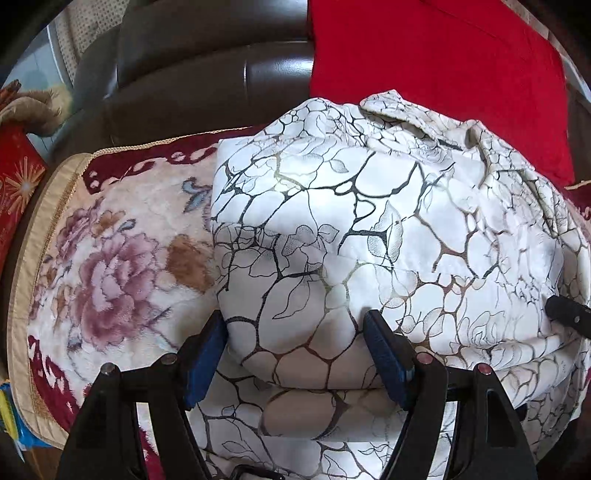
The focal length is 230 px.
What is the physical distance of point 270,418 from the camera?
0.288ft

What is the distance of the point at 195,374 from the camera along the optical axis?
6.9 cm

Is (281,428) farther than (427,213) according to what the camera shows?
No

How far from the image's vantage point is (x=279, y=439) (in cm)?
10.1

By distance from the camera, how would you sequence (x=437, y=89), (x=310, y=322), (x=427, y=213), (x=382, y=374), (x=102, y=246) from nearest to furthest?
(x=382, y=374), (x=310, y=322), (x=427, y=213), (x=102, y=246), (x=437, y=89)

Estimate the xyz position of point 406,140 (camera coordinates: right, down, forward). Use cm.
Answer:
(12.3, -12.6, 20.7)

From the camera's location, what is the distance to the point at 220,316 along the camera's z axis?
109mm

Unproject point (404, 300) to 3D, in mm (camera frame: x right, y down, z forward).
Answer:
(67, 28, 125)

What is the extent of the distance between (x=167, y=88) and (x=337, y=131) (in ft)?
1.155

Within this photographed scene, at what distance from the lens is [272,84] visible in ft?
0.932

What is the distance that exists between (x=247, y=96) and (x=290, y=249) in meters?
0.313

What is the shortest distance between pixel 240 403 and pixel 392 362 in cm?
9.6

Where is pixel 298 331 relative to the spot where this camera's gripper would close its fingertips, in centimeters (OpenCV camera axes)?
(0.2, 0.3, -2.3)

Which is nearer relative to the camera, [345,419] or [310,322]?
[345,419]

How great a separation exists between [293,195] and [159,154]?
0.913ft

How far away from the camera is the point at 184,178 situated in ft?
0.780

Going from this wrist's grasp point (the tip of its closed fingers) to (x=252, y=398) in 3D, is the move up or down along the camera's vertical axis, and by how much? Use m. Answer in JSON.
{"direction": "down", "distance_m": 0.052}

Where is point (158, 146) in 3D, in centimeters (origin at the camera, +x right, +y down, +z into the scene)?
(-22.9, -18.1, 29.8)

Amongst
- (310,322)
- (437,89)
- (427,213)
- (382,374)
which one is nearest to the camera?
(382,374)

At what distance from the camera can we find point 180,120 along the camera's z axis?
0.318 meters

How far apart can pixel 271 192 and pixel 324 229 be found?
43 millimetres

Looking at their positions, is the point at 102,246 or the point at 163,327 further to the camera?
the point at 102,246

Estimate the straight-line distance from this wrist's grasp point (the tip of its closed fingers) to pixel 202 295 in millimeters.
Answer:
74

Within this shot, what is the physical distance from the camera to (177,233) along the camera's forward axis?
19.3 centimetres

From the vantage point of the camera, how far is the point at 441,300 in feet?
0.405

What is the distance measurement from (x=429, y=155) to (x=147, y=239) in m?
0.309

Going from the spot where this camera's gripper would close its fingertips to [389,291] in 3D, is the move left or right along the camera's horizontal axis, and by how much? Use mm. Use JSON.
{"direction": "right", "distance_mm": 56}
